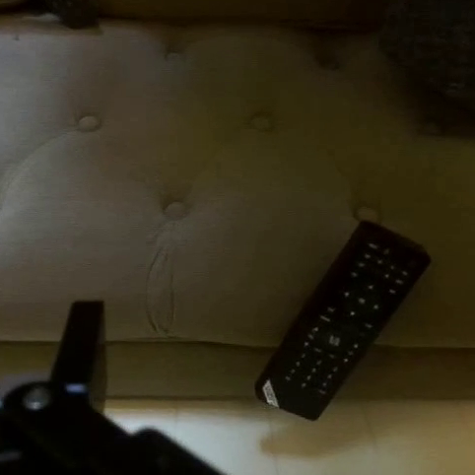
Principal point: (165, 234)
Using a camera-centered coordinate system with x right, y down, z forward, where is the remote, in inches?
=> (5.1, 2.4, 20.6)
